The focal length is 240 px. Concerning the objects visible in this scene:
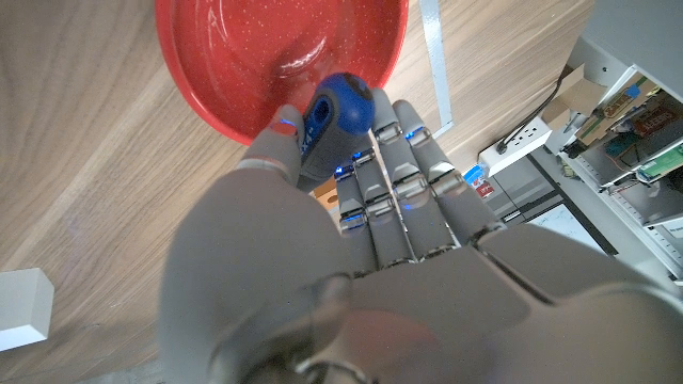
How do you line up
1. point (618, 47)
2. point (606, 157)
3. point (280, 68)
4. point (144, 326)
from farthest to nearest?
point (606, 157)
point (618, 47)
point (144, 326)
point (280, 68)

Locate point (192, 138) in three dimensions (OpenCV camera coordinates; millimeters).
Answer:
(-152, -61, 239)

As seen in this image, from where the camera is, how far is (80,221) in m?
0.264

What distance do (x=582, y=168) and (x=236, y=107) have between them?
241.9 centimetres

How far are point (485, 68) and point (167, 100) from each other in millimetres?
391

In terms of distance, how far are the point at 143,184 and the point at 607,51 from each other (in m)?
1.770

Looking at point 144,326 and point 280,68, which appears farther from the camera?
point 144,326

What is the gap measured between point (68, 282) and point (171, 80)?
35.4 centimetres

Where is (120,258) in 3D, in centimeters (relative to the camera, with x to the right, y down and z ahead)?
(-32.4, 7.4, 34.5)

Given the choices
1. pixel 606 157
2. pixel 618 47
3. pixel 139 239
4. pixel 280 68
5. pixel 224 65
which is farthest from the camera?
pixel 606 157

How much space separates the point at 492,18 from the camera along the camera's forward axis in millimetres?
273

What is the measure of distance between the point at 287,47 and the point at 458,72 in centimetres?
23.8

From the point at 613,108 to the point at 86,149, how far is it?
6.575 ft

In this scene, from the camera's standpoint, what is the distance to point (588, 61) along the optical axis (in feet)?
3.882

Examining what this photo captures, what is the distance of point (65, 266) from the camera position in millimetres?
311

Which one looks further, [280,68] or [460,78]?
[460,78]

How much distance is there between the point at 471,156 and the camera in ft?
1.884

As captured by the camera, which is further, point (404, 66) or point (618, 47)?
point (618, 47)

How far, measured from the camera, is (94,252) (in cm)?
31.3

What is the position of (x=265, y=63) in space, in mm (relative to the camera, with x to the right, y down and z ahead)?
(-68, -113, 208)

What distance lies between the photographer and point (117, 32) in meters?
0.157

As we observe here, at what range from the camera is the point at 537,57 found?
0.366 metres

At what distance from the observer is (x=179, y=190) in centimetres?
28.7
